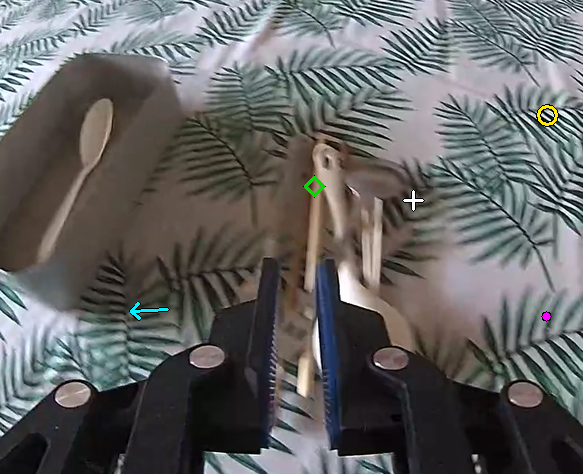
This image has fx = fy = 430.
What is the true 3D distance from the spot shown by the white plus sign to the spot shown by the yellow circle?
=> They're about 6.4 inches apart.
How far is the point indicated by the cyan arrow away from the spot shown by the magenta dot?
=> 10.4 inches
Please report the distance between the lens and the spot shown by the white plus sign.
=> It's roughly 11.6 inches from the lens.
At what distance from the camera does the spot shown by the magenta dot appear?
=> Around 9.4 inches.
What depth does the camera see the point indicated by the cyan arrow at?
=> 10.5 inches, roughly.
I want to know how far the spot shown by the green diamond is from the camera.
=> The spot shown by the green diamond sits about 12.0 inches away.
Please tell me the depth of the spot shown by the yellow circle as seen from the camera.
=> The camera is 12.7 inches from the spot shown by the yellow circle.
